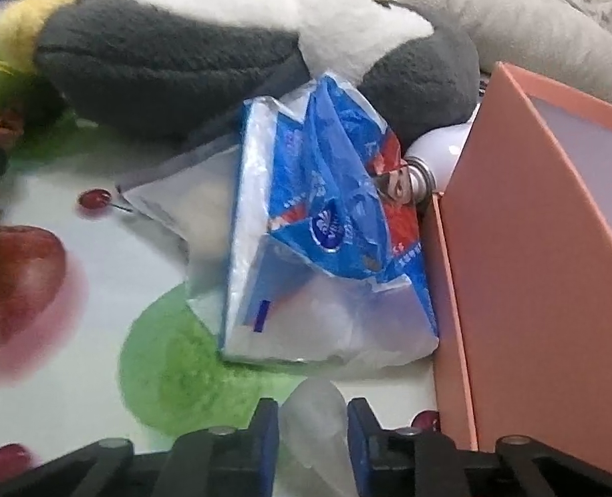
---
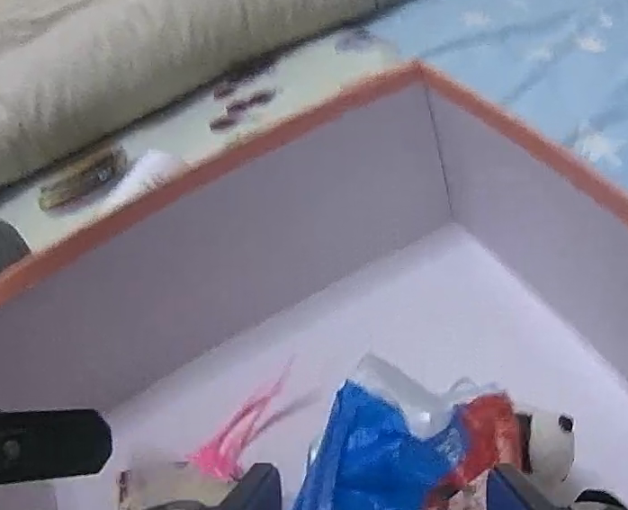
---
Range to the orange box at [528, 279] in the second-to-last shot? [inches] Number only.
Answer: 6.4
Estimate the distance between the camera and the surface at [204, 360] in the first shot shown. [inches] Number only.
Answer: 8.2
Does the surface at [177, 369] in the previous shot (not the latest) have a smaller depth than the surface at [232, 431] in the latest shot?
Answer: Yes.
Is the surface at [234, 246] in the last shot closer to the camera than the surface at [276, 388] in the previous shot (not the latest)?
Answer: No.
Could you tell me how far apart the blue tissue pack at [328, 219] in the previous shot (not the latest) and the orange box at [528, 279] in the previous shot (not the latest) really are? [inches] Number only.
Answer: 3.1
